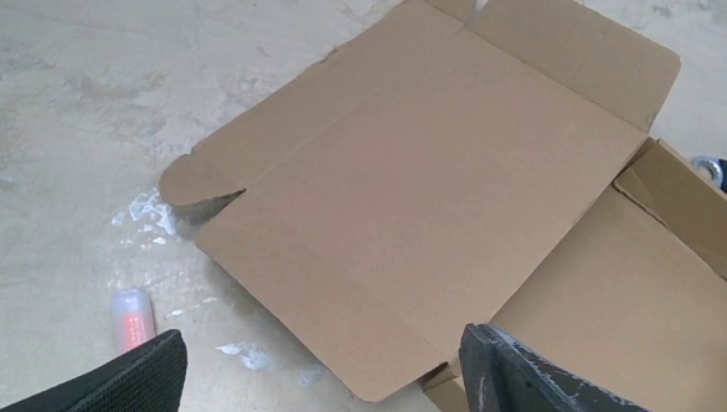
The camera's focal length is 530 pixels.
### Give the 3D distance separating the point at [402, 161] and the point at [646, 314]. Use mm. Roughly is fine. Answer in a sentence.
The vector from the point at [402, 161] to the point at [646, 314] has a length of 227mm.

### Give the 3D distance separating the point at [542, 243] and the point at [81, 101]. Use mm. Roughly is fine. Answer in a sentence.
The vector from the point at [542, 243] to the point at [81, 101] has a length of 349mm.

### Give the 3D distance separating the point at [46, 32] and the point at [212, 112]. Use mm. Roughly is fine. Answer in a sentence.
The vector from the point at [46, 32] to the point at [212, 112] has a length of 145mm.

